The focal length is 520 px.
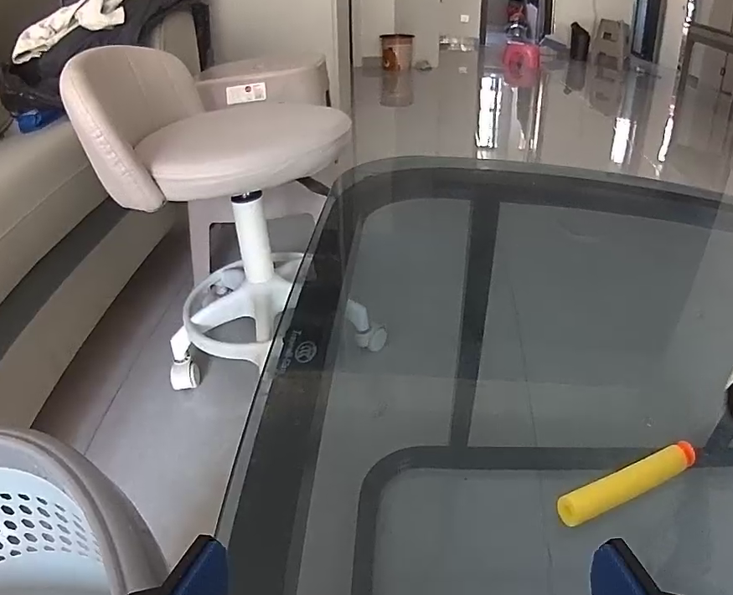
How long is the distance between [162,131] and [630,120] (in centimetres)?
305.3

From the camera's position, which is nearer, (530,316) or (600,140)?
(530,316)

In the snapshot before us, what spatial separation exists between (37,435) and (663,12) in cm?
618.7

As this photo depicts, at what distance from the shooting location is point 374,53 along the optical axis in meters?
3.554

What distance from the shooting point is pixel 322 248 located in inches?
13.82

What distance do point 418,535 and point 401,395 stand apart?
75mm

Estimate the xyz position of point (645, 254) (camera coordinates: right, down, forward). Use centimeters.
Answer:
(22.0, -4.3, 36.9)

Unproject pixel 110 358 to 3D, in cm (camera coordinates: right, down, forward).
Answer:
(-51.4, 10.0, 93.7)

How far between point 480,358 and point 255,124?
584 millimetres

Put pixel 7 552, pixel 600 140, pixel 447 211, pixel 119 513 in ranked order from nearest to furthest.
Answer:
1. pixel 119 513
2. pixel 7 552
3. pixel 447 211
4. pixel 600 140

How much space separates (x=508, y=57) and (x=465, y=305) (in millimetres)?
4302

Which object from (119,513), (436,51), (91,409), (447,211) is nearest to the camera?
(119,513)

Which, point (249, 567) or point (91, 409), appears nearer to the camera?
point (249, 567)

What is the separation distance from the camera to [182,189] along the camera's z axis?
0.605 metres

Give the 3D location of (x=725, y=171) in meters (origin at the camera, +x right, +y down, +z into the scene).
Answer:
(1.886, -0.797, 2.236)

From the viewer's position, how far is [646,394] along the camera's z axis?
23.5 centimetres

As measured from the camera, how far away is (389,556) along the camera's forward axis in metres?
0.170

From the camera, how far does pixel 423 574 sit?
0.163 m

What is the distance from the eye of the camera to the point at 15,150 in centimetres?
72.6

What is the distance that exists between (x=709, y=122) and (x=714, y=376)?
407.8 cm

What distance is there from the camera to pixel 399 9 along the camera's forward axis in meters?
3.447

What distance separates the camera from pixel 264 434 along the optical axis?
8.59 inches

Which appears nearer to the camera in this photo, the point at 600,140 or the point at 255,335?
the point at 255,335
